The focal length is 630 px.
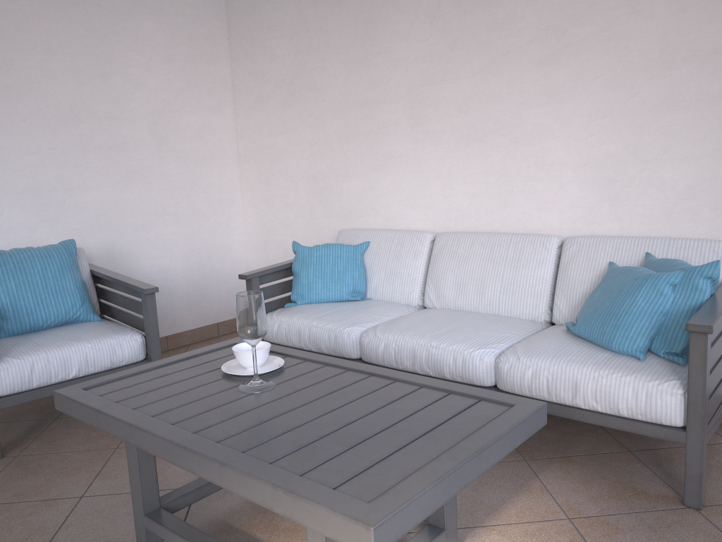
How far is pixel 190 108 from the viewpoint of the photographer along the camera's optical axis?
13.3 feet

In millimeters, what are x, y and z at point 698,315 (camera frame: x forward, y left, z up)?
(1906, -1028, -134)

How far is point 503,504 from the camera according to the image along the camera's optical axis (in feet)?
6.63

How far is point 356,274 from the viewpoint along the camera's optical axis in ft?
10.8

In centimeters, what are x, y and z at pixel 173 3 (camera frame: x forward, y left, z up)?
(391, 118, 167)

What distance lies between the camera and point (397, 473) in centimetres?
129

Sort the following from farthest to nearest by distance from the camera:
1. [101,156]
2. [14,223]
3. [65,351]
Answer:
[101,156] → [14,223] → [65,351]

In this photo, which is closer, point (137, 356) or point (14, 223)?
point (137, 356)

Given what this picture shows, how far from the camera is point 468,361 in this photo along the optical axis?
7.87ft

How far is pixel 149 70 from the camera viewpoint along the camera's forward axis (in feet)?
12.5

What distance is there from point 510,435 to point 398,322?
4.46 ft

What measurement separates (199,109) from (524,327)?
2.62m

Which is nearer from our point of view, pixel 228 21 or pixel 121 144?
pixel 121 144

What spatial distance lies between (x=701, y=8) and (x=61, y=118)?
3.15 m

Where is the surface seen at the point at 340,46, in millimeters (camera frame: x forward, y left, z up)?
(3620, 116, 1300)

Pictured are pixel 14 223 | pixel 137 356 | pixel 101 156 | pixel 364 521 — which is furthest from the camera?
pixel 101 156

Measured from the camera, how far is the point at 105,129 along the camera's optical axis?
3635mm

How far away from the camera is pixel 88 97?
3549 mm

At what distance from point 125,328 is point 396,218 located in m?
1.55

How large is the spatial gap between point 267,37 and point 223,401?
9.58 ft

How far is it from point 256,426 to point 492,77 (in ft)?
7.13

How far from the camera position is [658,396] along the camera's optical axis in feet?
6.42

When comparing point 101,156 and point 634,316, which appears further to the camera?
point 101,156
